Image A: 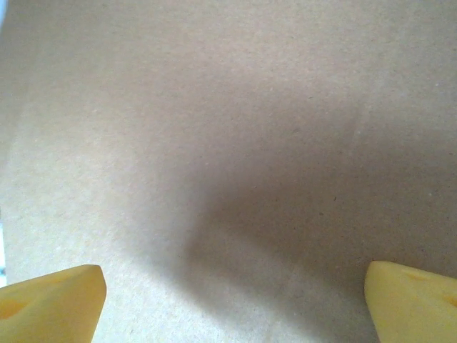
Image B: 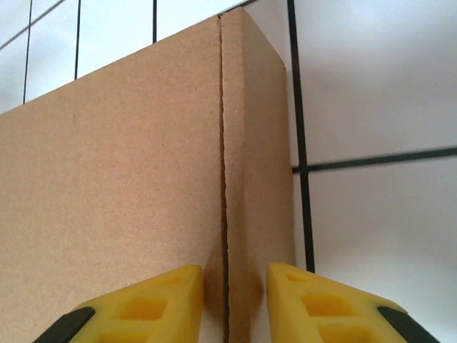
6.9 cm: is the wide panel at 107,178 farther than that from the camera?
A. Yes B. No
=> A
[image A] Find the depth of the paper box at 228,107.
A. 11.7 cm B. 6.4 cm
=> A
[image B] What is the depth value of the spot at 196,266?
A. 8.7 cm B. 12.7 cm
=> A
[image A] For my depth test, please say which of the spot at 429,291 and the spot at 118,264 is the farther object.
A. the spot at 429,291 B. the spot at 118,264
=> B
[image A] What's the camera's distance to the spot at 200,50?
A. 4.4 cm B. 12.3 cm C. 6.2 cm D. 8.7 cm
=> B
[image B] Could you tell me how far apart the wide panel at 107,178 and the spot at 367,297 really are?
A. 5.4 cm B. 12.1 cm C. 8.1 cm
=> B
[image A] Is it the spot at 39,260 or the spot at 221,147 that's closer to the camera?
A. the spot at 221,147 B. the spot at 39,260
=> A
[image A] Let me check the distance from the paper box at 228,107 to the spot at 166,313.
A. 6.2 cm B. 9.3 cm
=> B
